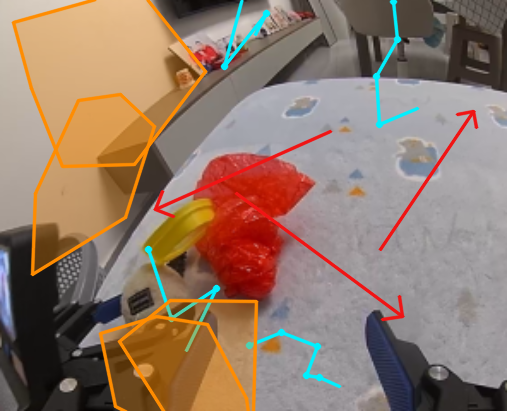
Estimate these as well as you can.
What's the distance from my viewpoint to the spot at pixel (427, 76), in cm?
164.6 cm or so.
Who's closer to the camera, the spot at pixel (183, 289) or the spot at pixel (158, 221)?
The spot at pixel (183, 289) is the nearer one.
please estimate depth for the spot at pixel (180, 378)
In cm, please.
About 7.0 cm from the camera.
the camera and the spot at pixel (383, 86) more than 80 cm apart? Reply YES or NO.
NO.
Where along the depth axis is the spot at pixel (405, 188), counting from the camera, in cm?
Estimated at 25.1 cm.
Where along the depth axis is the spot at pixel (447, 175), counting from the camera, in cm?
Estimated at 24.7 cm.
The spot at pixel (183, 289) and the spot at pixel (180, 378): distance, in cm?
Close to 14.6 cm.
